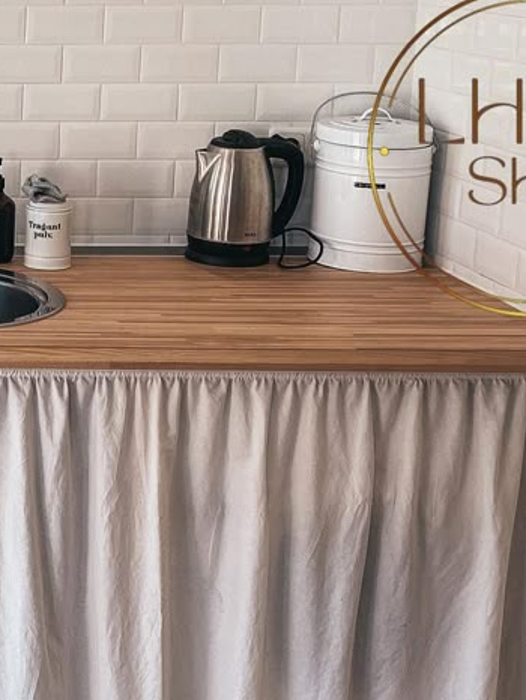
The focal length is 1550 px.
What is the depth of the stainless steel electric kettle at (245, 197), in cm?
297.7
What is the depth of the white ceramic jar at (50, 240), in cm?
293.0
